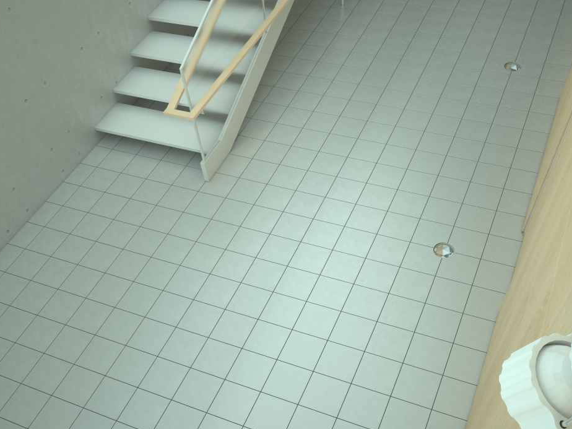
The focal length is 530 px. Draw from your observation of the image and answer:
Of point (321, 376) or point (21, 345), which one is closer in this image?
point (321, 376)

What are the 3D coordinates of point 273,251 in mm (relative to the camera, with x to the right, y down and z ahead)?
(-120, 346, 5085)

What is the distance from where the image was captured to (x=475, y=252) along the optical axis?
4859 mm

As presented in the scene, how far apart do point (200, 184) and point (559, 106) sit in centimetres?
369

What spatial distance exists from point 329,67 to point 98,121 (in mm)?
2843

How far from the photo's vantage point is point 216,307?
15.2 feet

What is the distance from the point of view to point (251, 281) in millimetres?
4837

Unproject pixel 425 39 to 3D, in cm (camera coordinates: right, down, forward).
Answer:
(175, -208, 752)

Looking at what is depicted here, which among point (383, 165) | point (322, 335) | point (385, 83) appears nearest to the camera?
point (322, 335)

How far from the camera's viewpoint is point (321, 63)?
7354mm

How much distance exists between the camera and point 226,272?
16.2 ft

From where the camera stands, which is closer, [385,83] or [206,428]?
[206,428]

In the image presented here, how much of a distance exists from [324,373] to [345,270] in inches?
43.2

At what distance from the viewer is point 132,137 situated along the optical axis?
6.33 m

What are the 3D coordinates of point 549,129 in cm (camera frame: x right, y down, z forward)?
(277, -85, 604)

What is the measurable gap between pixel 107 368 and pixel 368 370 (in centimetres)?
218

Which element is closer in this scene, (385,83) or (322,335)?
(322,335)

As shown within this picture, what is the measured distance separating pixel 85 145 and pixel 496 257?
4.56 metres

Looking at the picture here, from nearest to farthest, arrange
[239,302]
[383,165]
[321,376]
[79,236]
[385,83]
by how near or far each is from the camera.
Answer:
[321,376] → [239,302] → [79,236] → [383,165] → [385,83]

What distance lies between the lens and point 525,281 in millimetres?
3020

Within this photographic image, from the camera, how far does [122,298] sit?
4819 millimetres

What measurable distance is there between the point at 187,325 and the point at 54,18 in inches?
130

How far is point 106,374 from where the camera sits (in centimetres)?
422
